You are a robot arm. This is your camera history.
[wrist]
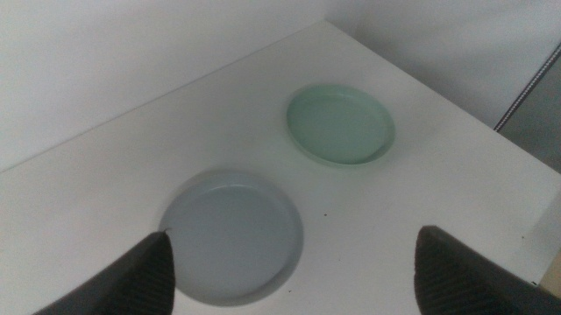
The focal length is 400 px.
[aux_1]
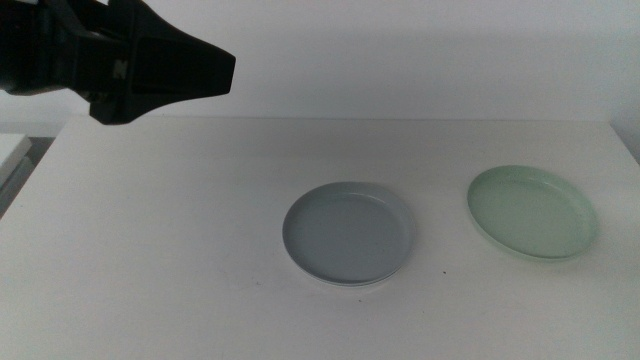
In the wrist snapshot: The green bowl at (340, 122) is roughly 18.5 centimetres across.
